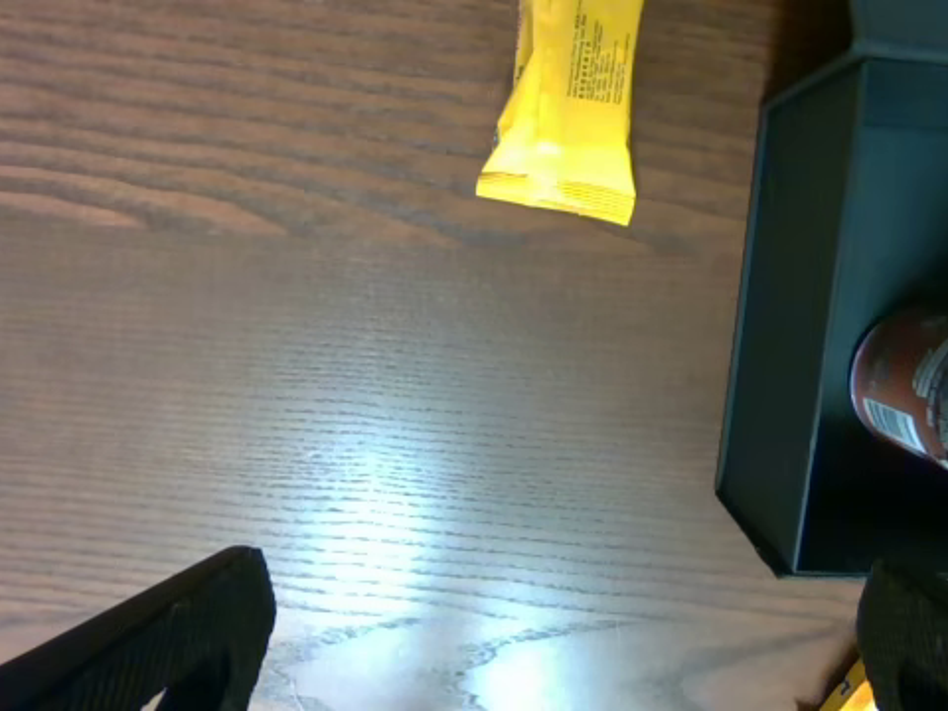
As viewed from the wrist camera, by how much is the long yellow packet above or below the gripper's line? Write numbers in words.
Three centimetres up

